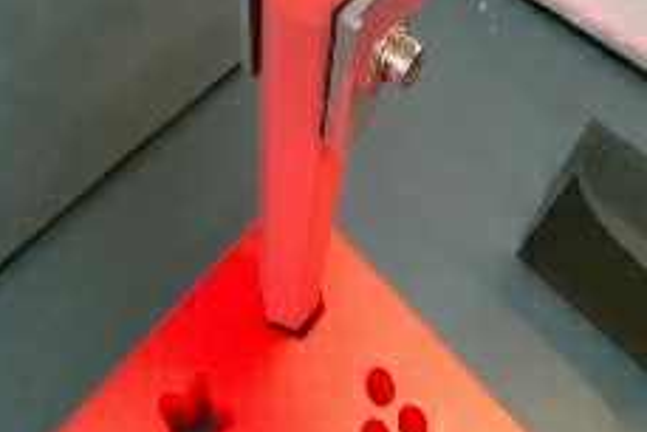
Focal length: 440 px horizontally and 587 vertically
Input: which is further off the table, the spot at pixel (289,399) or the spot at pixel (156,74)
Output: spot at pixel (289,399)
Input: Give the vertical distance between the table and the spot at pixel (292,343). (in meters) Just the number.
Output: 0.049
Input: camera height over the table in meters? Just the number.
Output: 0.274
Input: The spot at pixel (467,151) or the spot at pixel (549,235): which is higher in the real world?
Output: spot at pixel (549,235)
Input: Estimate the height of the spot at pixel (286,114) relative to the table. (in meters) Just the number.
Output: 0.175
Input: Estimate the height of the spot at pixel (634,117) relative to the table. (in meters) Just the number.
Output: 0.000
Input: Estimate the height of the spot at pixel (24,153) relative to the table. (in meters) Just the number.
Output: 0.036
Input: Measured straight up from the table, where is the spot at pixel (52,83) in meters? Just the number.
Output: 0.052
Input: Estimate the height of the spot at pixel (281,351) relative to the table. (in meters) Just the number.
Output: 0.049
